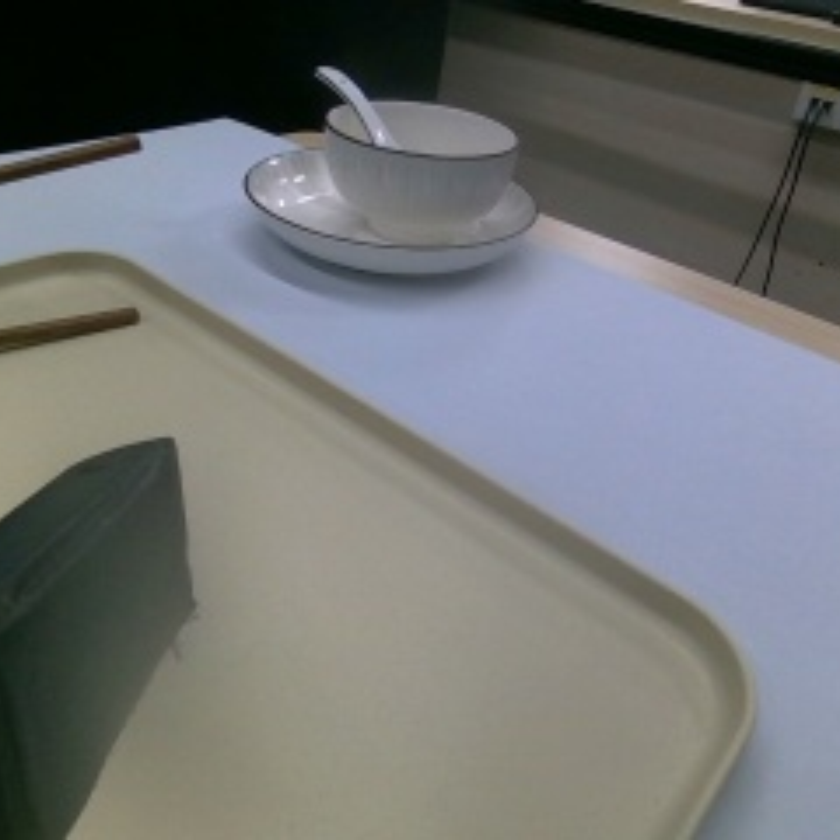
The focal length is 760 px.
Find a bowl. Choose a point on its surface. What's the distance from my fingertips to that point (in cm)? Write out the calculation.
Where the fingertips would meet: pixel (521, 463), depth ≈ 11.2 cm
Bowl: pixel (421, 187), depth ≈ 41.4 cm
Forward = object depth - fingertip depth = 41.4 - 11.2 = 30.2 cm
Right of the fingertips ≈ -3.0 cm
Down from the fingertips ≈ -13.3 cm
Straight-line distance = √(forward² + right² + down²) = √(30.2² + (-3.0)² + (-13.3)²) = 33.1 cm
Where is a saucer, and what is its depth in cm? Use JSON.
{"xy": [288, 190], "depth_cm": 49.9}
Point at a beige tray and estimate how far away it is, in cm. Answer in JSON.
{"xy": [439, 677], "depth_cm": 22.1}
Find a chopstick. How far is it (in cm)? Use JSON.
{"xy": [47, 330], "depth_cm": 33.6}
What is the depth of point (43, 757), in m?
0.060
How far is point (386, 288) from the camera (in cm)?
42.7
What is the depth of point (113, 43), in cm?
89.0
